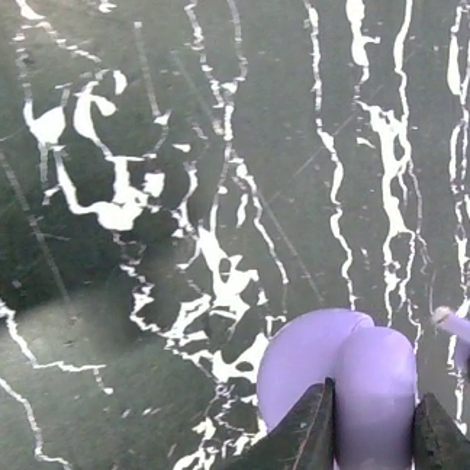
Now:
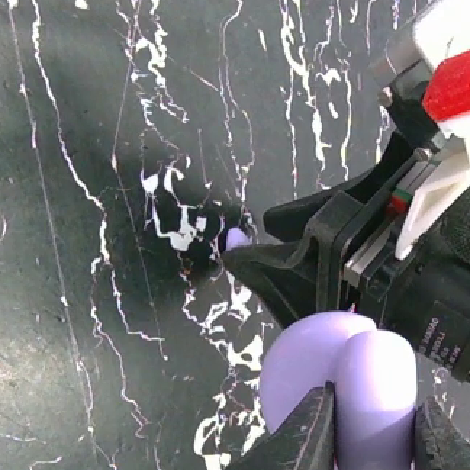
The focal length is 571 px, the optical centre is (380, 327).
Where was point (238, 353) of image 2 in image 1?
[231, 363]
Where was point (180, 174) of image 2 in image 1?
[106, 107]
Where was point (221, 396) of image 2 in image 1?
[206, 425]
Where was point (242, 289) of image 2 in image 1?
[233, 274]
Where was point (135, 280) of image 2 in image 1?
[39, 288]
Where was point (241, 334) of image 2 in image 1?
[234, 337]
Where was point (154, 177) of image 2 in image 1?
[55, 116]
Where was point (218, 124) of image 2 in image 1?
[173, 13]
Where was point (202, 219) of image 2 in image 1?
[155, 178]
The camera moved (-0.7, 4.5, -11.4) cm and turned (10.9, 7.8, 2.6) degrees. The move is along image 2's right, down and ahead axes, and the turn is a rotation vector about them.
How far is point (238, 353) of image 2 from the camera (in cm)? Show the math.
Match in image 1: (231, 363)
Lens distortion: small
With the camera's turn undone = (231, 363) rotated by (-10.9, -7.8, -2.6) degrees = (142, 489)
Shift in y = 489 − 353 = 136 px
Pixels from centre = 489 − 327 = 162 px
Depth = (focal length × move down − pixels from centre × move ahead) / shift = (571 × 4.5 − 162 × (-11.4)) / 136 = (2569.5 − (-1846.8)) / 136 = 4416.3 / 136 = 32.5 cm
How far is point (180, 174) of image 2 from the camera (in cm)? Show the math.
Match in image 1: (106, 107)
Lens distortion: small
With the camera's turn undone = (106, 107) rotated by (-10.9, -7.8, -2.6) degrees = (13, 227)
Shift in x = 13 − 180 = -167 px
Pixels from centre = 13 − 380 = -367 px
Depth = (focal length × move right − pixels from centre × move ahead) / shift = (571 × (-0.7) − (-367) × (-11.4)) / (-167) = (-399.7 − 4183.8) / (-167) = -4583.5 / (-167) = 27.4 cm
